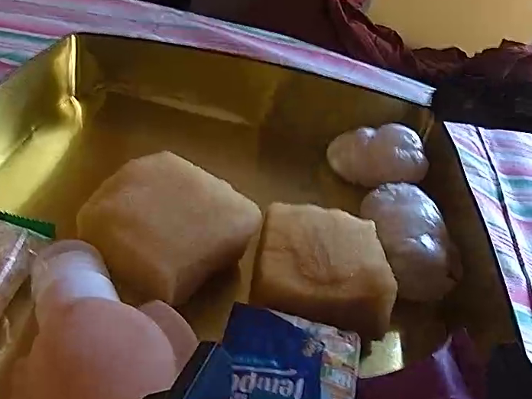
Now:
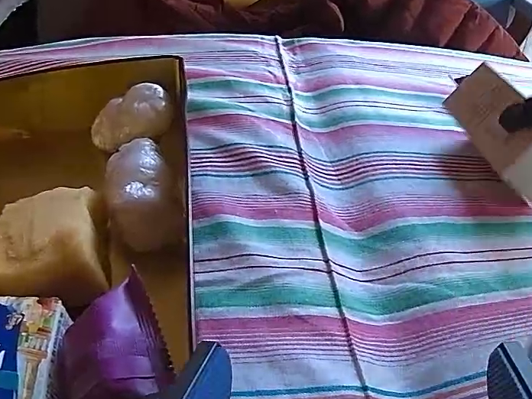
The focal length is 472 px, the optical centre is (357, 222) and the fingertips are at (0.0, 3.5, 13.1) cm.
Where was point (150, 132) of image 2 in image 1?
[411, 180]
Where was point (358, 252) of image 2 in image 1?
out of view
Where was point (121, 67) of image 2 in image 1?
[371, 97]
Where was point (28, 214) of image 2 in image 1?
[309, 230]
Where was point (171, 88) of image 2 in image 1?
[423, 141]
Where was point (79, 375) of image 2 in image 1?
out of view
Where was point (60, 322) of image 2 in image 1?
[357, 360]
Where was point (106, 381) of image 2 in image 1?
out of view
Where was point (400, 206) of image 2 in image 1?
out of view
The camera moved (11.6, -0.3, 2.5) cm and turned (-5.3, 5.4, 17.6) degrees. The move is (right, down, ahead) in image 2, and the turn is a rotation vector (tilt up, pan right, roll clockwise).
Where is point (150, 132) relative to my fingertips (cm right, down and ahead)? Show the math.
Match in image 1: (411, 180)
Lens distortion: too large to triangulate
Estimated depth ≈ 26.6 cm
Right of the camera ≈ -12.7 cm
Down from the camera ≈ -5.5 cm
Offset = (right, down, depth) − fingertips = (-12.7, -5.5, 26.6) − (0.0, 3.5, 13.1) = (-12.7, -9.0, 13.5) cm
Between the fingers? no
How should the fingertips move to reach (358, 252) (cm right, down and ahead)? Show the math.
Match in image 1: out of view, so can't triangulate
Estimated depth ≈ 26.4 cm
Right of the camera = (x − centre x) × depth ÷ focal length = (358 − 357) × 26.4 ÷ 472 = 0.1 cm
Down from the camera = (y − centre y) × depth ÷ focal length = (252 − 222) × 26.4 ÷ 472 = 1.7 cm
Offset = (right, down, depth) − fingertips = (0.1, 1.7, 26.4) − (0.0, 3.5, 13.1) = (0.1, -1.8, 13.3) cm
Between the fingers? no
